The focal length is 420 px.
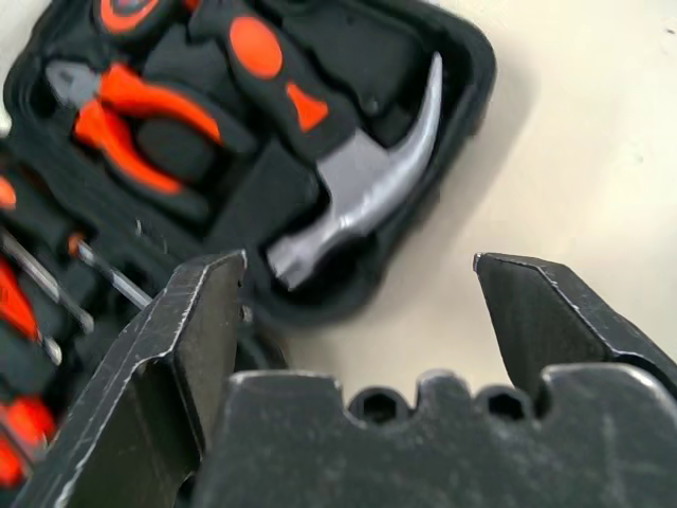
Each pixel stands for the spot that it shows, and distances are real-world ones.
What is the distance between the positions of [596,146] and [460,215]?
6.1 cm

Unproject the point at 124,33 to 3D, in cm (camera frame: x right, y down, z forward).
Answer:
(-10.7, -11.1, 21.1)

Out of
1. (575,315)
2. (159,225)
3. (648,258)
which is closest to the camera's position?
(575,315)

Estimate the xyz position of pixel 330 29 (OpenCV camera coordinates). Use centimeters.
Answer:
(-0.2, -10.4, 19.4)

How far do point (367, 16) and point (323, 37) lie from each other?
0.88 inches

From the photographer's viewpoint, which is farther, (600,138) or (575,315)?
(600,138)

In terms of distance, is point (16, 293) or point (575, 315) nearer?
point (575, 315)

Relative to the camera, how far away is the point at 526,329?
8.2cm

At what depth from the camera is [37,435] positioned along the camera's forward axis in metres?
0.181

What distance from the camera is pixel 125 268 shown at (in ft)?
0.616

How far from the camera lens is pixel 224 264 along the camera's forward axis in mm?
86

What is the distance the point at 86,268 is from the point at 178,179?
0.192ft

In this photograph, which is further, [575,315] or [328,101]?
[328,101]

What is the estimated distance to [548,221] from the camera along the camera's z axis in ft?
0.546

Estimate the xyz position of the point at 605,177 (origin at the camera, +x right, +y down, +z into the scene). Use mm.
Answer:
(107, -29, 164)

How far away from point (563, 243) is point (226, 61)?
0.167 metres

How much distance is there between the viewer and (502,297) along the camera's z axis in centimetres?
9.2

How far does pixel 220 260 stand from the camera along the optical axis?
0.086 meters

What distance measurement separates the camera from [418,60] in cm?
18.2

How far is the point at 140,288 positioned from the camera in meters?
0.185

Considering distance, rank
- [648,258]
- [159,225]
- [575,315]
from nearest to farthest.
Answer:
[575,315] → [648,258] → [159,225]

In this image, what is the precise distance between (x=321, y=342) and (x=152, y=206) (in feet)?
0.325

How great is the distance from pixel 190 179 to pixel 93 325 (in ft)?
0.261
